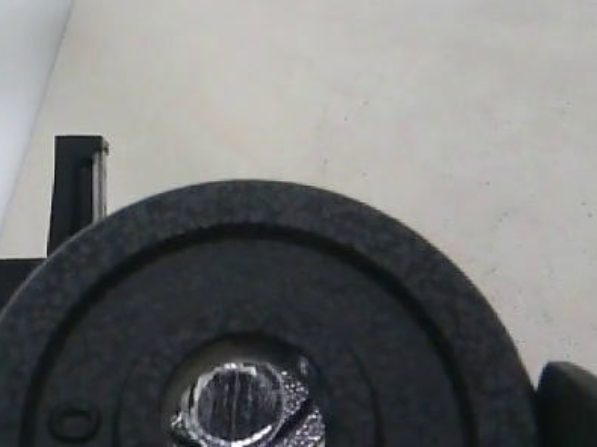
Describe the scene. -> A dark, round weight plate with a shiny metal piece at its center fills the lower part of the view. Behind it is a pale surface with small dark specks. Black parts are partly visible at the left and lower right edges.
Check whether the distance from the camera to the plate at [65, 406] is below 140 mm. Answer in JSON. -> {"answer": true}
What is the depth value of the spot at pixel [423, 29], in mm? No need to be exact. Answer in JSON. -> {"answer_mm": 448}
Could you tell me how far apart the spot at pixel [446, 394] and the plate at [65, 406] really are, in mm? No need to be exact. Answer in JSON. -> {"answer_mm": 57}
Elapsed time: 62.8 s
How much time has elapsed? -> The elapsed time is 62.8 s.
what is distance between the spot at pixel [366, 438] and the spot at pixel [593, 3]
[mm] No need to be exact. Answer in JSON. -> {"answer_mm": 318}
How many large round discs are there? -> Just one.
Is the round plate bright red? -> No, it's black.
